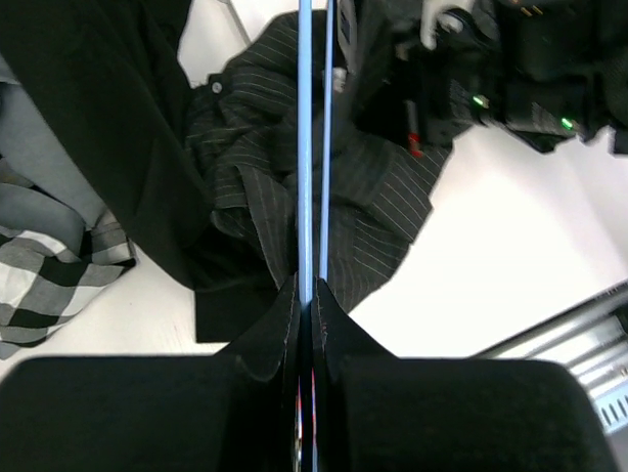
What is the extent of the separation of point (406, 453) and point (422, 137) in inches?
12.75

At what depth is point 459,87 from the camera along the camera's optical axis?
0.950ft

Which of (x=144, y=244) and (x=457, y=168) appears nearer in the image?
(x=144, y=244)

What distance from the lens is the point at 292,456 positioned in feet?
0.231

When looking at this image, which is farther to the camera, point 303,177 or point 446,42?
point 446,42

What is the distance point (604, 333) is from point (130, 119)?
1.801 ft

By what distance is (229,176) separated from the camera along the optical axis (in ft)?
1.193

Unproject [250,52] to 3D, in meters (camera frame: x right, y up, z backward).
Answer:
(-0.070, 0.201, -0.436)

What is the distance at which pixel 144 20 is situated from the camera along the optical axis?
45.1cm

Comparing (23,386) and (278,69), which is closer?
(23,386)

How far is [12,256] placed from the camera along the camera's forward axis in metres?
0.346

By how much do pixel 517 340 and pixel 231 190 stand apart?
366 mm

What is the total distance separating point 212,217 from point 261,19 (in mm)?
285

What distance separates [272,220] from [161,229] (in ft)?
0.348

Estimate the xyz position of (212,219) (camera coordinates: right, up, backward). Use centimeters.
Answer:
(-9.3, 1.5, -36.4)

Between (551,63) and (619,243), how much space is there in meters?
0.397

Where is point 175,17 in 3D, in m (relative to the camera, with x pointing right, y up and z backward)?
(-0.172, 0.270, -0.490)

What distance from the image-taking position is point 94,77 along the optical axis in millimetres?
195

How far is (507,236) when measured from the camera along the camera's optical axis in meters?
0.487

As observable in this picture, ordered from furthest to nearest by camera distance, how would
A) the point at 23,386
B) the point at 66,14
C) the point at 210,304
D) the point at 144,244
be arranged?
the point at 210,304 → the point at 144,244 → the point at 66,14 → the point at 23,386

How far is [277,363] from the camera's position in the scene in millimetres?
70

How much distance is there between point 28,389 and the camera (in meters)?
0.033

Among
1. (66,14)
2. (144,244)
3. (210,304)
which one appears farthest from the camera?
(210,304)
